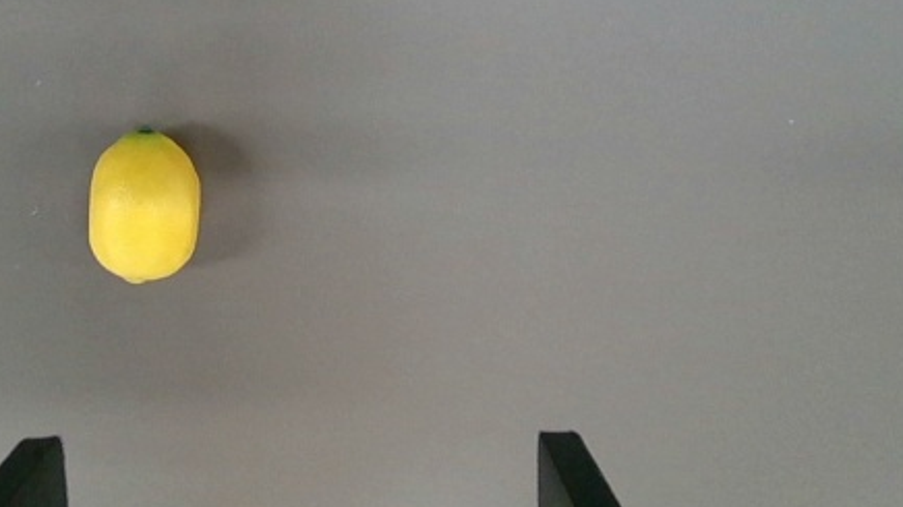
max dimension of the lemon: 87 millimetres.
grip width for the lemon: 60 millimetres.
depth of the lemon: 432 millimetres.
